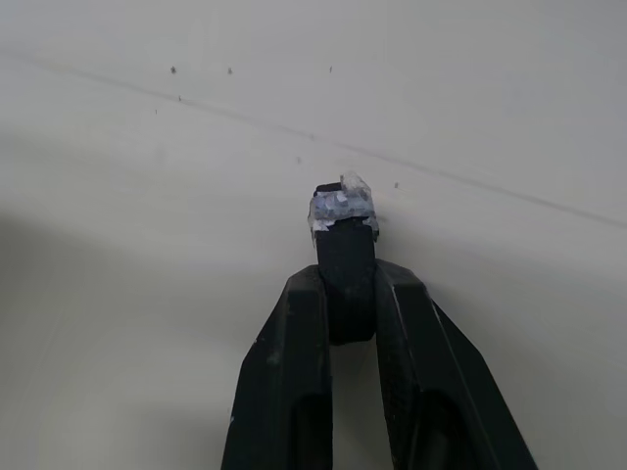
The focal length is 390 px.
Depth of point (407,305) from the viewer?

7.2 cm

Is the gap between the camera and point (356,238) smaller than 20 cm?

yes

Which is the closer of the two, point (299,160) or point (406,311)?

point (406,311)

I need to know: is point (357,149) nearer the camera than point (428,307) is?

no

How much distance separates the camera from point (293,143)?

12.8 cm

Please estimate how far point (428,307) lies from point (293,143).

7.6 cm

